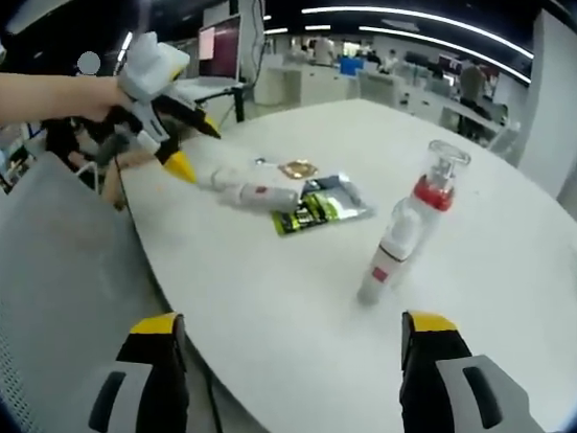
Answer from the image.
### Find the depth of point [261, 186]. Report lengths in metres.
~0.334 m

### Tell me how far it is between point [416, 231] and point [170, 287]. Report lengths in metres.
~0.270 m

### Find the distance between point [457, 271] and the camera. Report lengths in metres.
~0.243 m

